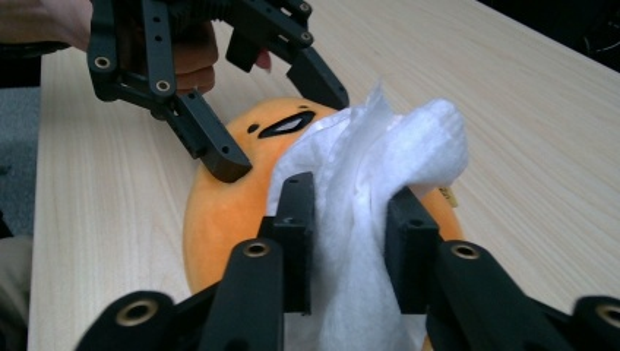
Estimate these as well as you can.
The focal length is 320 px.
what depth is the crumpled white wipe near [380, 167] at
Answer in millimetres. 92 mm.
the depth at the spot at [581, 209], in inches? 9 in.
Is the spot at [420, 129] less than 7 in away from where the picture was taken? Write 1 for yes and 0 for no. 1
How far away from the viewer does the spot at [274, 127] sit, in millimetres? 143 mm.
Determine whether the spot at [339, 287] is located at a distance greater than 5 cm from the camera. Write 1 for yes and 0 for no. 1
